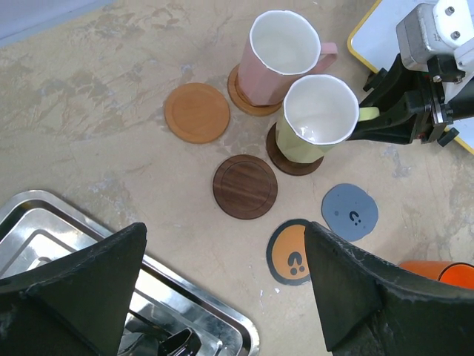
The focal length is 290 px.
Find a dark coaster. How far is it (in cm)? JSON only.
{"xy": [293, 168], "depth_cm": 41.4}
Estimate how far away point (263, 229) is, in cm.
39.4
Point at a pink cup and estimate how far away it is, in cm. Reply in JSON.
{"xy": [284, 50], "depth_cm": 37.4}
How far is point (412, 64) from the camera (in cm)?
21.7
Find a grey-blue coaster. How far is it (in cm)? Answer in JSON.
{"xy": [349, 211], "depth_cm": 42.3}
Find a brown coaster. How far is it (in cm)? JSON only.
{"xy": [244, 185], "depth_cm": 39.6}
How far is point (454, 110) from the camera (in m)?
0.268
